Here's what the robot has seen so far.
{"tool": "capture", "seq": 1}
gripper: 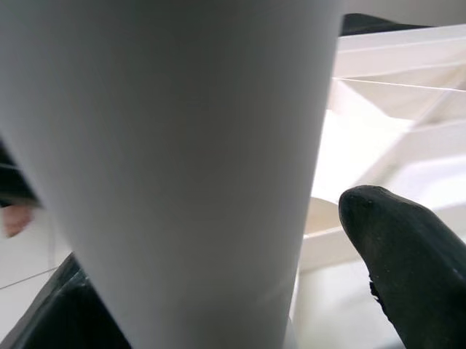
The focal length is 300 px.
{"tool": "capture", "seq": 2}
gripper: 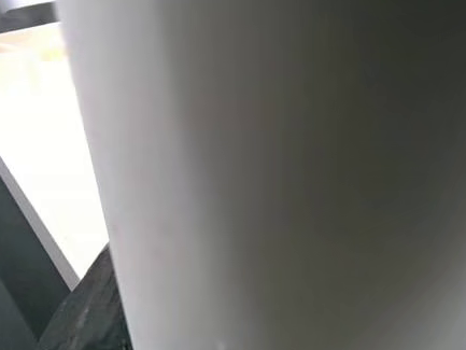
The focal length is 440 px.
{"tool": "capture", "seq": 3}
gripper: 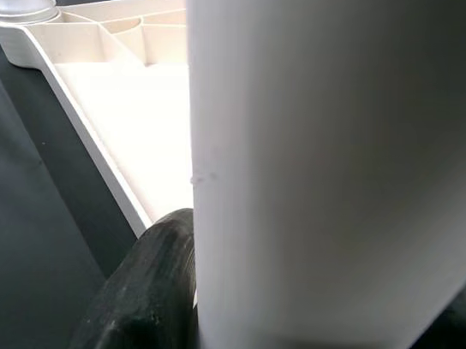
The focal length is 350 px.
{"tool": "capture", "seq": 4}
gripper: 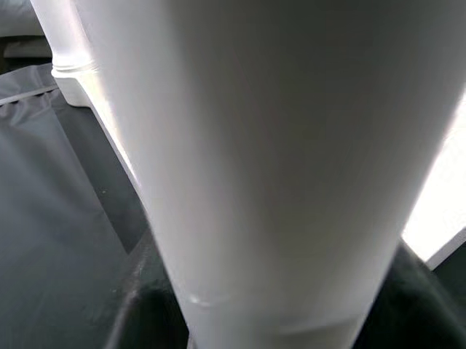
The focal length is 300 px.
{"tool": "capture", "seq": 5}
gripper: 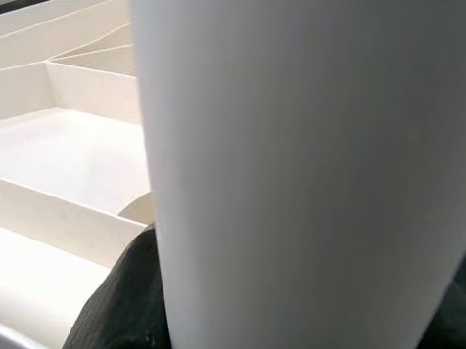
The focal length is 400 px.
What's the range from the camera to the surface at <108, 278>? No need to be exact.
7 cm
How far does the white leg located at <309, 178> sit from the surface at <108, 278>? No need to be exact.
4 cm
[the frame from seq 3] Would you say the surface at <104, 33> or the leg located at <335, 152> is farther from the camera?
the surface at <104, 33>
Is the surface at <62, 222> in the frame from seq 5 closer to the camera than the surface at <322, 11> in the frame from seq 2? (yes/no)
no
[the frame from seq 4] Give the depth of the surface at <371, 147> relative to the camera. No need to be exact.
5 cm
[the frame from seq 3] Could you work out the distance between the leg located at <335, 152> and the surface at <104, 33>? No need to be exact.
33 cm
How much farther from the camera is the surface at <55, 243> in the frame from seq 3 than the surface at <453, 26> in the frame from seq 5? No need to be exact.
14 cm
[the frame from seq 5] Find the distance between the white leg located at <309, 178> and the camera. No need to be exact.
5 cm
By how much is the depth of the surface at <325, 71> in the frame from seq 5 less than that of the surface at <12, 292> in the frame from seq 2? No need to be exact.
13 cm
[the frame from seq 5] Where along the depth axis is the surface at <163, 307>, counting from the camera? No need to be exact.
6 cm
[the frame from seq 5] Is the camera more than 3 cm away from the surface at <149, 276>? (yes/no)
yes
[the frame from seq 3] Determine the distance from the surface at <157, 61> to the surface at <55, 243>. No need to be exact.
21 cm
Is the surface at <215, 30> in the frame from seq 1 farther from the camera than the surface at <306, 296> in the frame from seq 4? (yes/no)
no
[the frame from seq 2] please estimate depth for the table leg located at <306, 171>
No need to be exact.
5 cm
